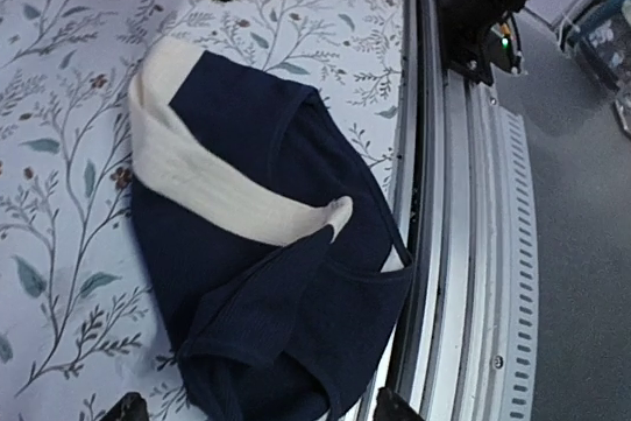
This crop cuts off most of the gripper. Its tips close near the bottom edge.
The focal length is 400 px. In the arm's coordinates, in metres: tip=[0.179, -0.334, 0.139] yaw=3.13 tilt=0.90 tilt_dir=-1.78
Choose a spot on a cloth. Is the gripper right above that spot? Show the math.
Cloth: at (278, 302)
Where the gripper would land: (212, 398)
Error right in the picture ≈ 0.031 m
Error up in the picture ≈ 0.050 m
Picture right, in the arm's axes = (cos(yaw), sin(yaw)) = (cos(3.13), sin(3.13)) = (-1.000, 0.012)
Picture up, in the arm's axes = (-sin(yaw), cos(yaw)) = (-0.012, -1.000)
Move = error right × picture right + error up × picture up = 0.031 × (-1.000, 0.012) + 0.050 × (-0.012, -1.000) = (-0.032, -0.050) m
Target = tip + move = (0.179, -0.334) + (-0.032, -0.050) = (0.147, -0.384) m
Distance to move = √((-0.032)² + (-0.050)²) = 0.059 m
Lined up (within 0.02 m)? 0.059 ≥ 0.02, so no
